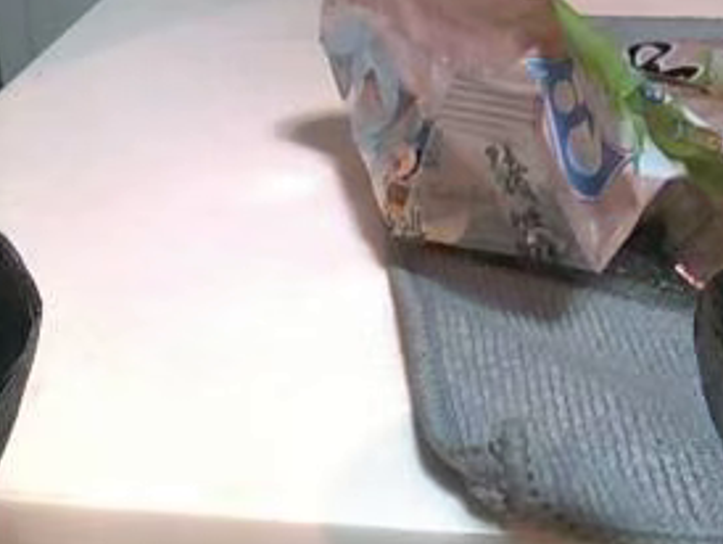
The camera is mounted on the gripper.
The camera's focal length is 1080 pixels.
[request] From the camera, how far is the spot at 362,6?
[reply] Looks like 23.7 cm.
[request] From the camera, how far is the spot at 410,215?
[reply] Looks like 20.9 cm.
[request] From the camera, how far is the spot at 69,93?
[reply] Looks like 32.9 cm.
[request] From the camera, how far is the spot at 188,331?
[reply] Looks like 20.1 cm.
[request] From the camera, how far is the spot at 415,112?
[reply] Looks like 21.6 cm.
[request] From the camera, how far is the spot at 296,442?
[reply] Looks like 17.3 cm.
